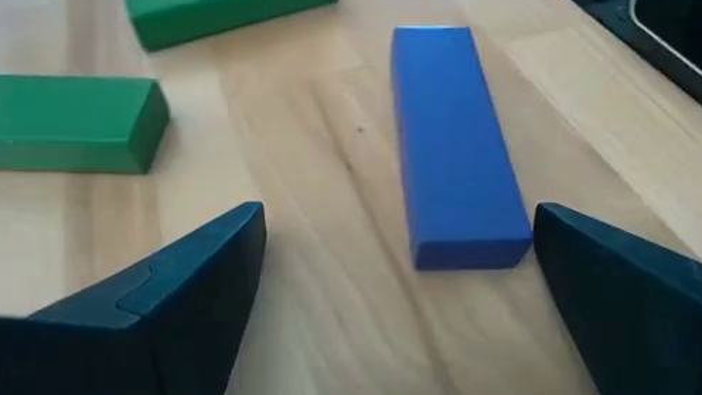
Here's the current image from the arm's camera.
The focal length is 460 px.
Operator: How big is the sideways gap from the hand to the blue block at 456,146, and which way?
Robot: right by 0.6 inches
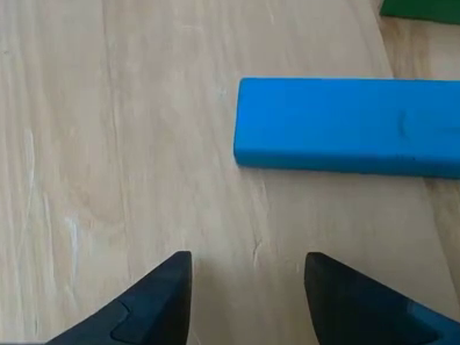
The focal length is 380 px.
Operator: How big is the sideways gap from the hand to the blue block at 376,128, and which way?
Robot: right by 1.4 inches
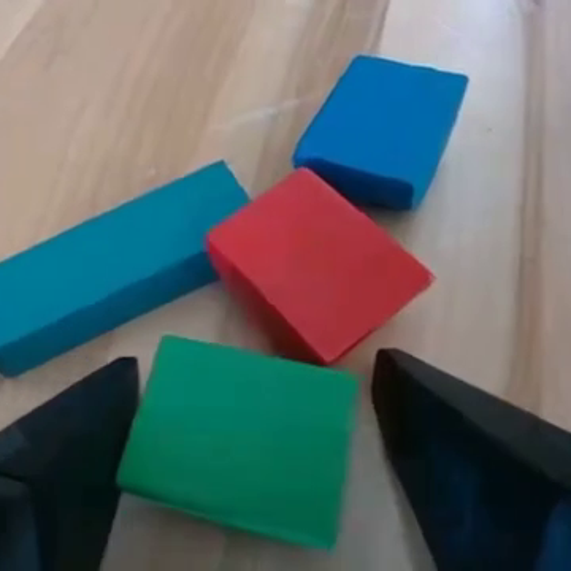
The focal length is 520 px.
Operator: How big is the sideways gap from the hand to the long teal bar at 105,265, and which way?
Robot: left by 1.3 inches
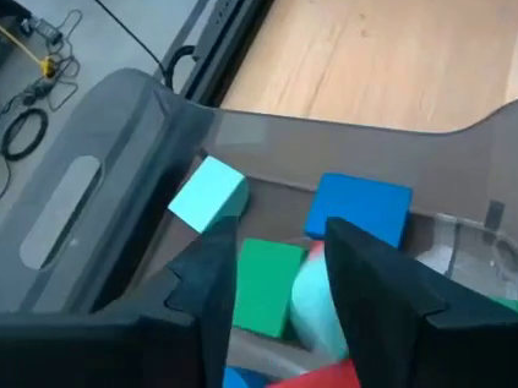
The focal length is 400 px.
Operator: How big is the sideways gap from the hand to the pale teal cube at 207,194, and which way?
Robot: left by 1.1 inches
